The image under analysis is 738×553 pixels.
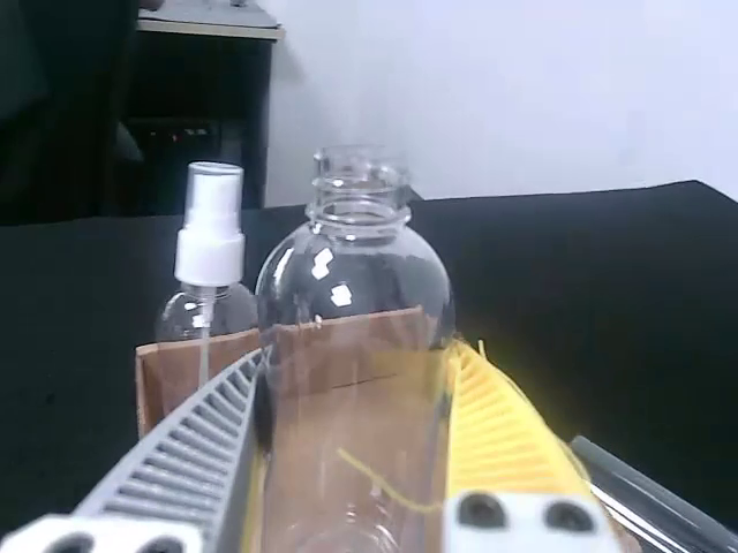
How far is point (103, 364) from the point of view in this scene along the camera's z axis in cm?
30.3

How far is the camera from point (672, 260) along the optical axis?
0.502m

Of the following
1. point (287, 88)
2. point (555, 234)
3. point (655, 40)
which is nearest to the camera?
point (555, 234)

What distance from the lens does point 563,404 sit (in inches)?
12.67

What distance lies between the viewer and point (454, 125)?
3.608ft

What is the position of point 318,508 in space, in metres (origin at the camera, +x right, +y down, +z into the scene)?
(-0.007, 0.048, 0.107)

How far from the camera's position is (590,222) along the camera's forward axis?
555 mm

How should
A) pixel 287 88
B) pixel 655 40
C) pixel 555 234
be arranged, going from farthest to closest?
pixel 287 88
pixel 655 40
pixel 555 234

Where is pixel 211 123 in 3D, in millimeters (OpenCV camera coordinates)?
(-409, -415, 1496)

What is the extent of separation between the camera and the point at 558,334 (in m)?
0.383

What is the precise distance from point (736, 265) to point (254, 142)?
1.292 meters

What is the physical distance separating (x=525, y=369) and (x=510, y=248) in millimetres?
166

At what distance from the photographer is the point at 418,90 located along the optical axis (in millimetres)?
1201

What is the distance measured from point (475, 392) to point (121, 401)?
0.236 m

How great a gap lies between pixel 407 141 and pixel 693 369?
0.979 m

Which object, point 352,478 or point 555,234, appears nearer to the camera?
point 352,478

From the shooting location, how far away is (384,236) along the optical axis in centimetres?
10.0

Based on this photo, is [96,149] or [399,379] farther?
[96,149]

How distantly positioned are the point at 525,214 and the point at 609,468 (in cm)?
35.4

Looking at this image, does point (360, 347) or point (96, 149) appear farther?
point (96, 149)

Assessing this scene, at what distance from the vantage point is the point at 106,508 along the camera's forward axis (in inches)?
3.08

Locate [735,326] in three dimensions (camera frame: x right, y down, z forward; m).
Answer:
(0.303, 0.045, 0.419)

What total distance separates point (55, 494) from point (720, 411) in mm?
379
